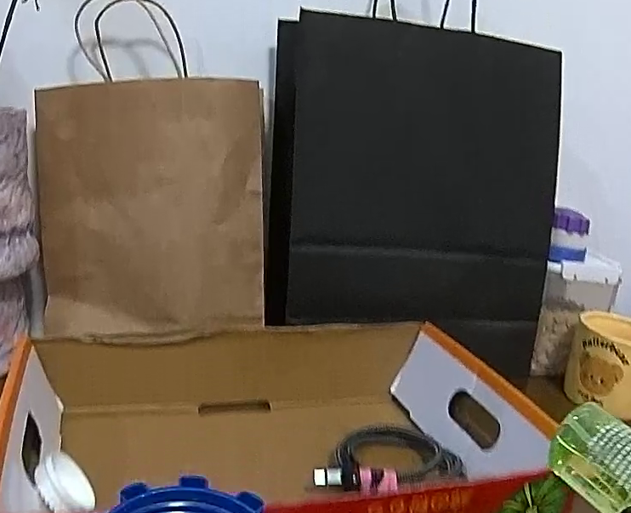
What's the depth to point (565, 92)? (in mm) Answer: 684
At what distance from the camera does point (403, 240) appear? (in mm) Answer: 557
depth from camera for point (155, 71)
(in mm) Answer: 587
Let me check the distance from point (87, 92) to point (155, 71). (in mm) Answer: 77
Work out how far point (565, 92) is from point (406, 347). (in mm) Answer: 377
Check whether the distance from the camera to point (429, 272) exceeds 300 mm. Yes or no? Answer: yes
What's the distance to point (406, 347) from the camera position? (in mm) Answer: 538
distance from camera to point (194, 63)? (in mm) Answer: 593
